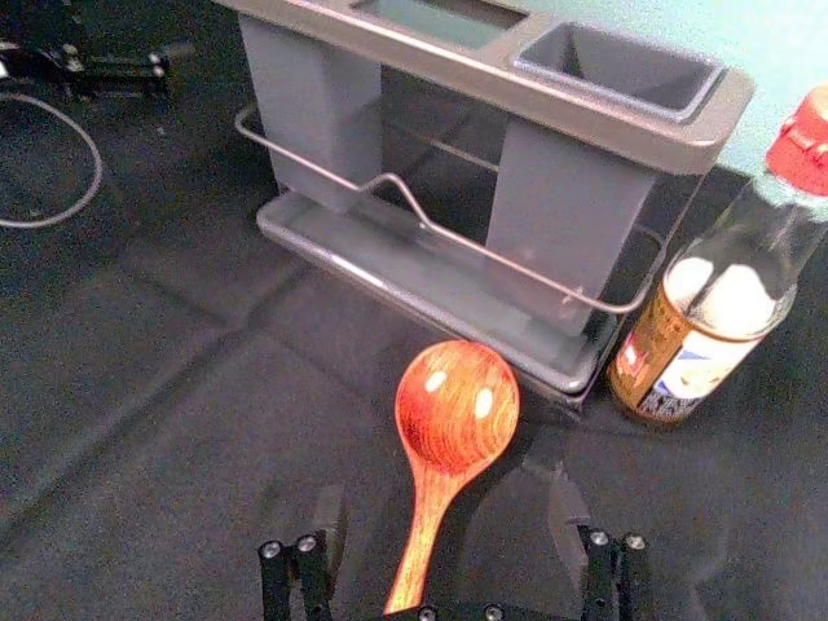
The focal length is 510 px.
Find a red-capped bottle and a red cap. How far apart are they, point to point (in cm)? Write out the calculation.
Red-capped bottle: at (726, 291), depth ≈ 19.4 cm
Red cap: at (797, 155), depth ≈ 15.7 cm
Offset in the image plane ≈ 4.1 cm
Depth offset = 19.4 - 15.7 = 3.7 cm
Distance = √(offset in the image plane² + depth offset²) = √(4.1² + 3.7²) = 5.5 cm
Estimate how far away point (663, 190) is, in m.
0.398
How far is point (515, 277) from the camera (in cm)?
24.7
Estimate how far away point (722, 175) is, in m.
0.412
